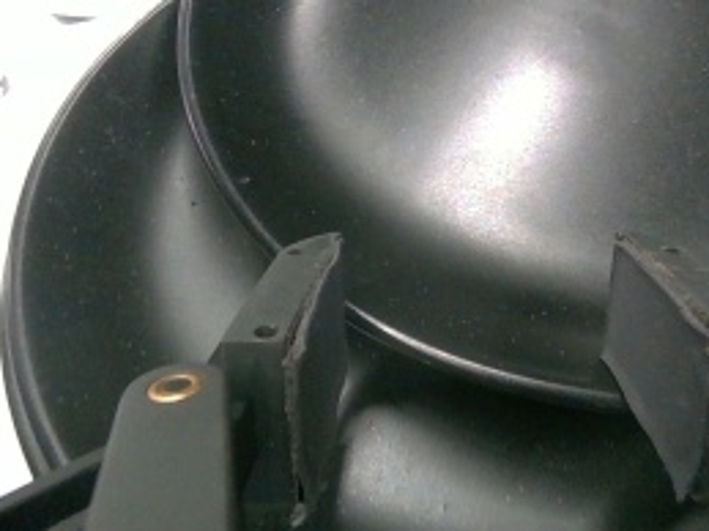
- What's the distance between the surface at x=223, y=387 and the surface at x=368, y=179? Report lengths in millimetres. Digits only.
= 83
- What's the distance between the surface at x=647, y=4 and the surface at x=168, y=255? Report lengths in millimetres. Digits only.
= 146
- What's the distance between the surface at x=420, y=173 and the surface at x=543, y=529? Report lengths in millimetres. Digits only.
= 81
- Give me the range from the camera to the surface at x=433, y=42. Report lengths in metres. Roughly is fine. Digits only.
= 0.16
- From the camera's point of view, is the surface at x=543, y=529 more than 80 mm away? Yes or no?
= yes
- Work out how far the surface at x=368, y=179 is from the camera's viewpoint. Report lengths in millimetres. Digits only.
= 139
